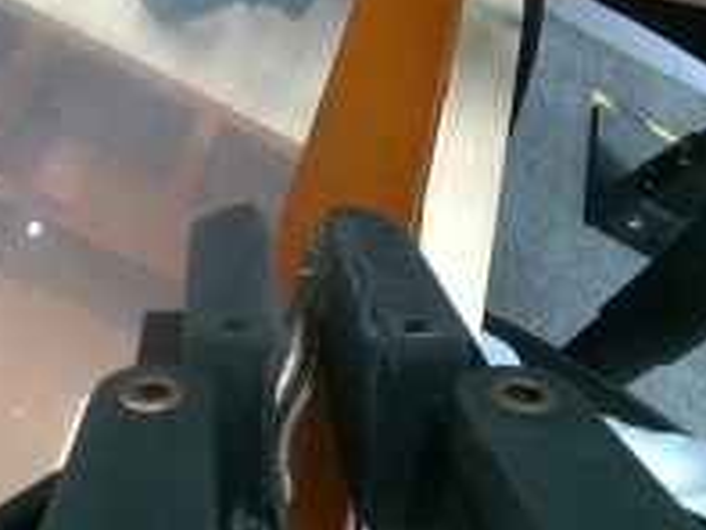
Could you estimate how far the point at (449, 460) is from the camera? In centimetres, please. The depth is 7.9 cm.
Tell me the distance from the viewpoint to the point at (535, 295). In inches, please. I'd estimate 54.3 in.
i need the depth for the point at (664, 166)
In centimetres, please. Somewhere near 155.8 cm.
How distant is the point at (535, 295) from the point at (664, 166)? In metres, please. That's roughly 0.401 m.
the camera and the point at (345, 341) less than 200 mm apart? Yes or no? Yes.
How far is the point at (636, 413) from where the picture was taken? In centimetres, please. Estimated at 55.2 cm.
